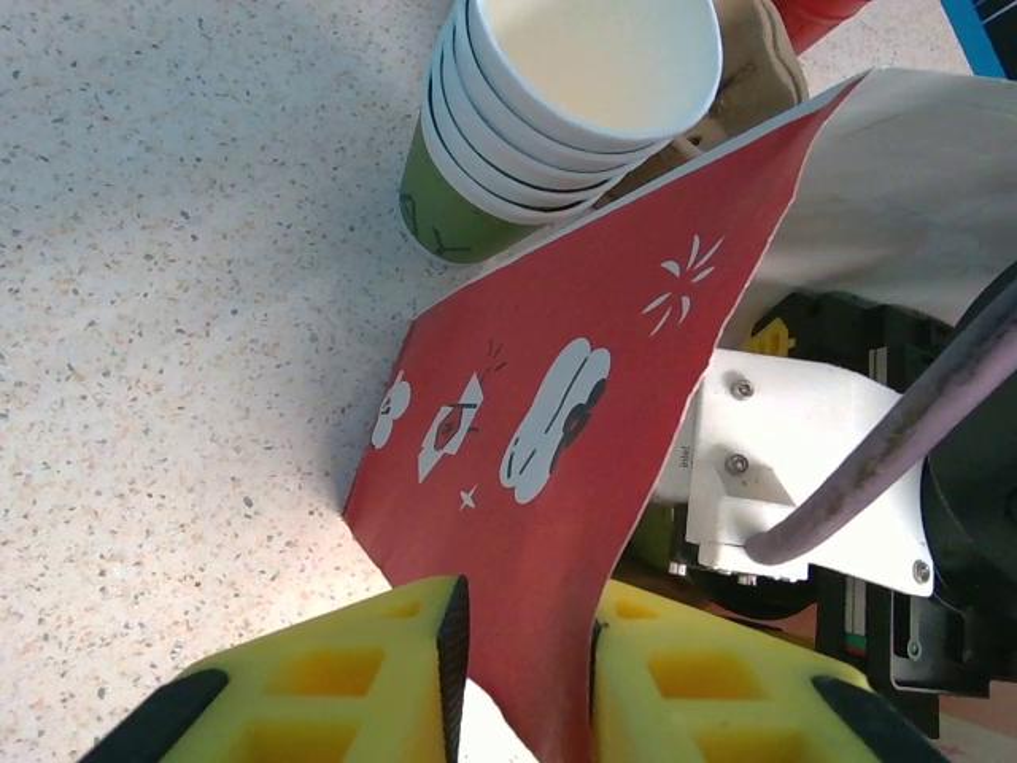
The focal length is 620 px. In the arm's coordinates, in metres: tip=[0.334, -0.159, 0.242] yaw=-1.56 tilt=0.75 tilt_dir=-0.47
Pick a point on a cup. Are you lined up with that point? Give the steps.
Cup: at (606, 75)
Where the gripper would land if it went straight down: (516, 607)
Error right in the picture ≈ 0.055 m
Error up in the picture ≈ 0.145 m
Picture right, in the arm's axes = (cos(yaw), sin(yaw)) = (cos(-1.56), sin(-1.56)) = (0.011, -1.000)
Picture up, in the arm's axes = (-sin(yaw), cos(yaw)) = (1.000, 0.011)
Move = error right · picture right + error up · picture up = 0.055 · (0.011, -1.000) + 0.145 · (1.000, 0.011) = (0.146, -0.053) m
New position = tip + move = (0.334, -0.159) + (0.146, -0.053) = (0.480, -0.212) m
Distance to move = √(0.146² + (-0.053)²) = 0.155 m
Lined up (within 0.02 m)? 0.155 ≥ 0.02, so no
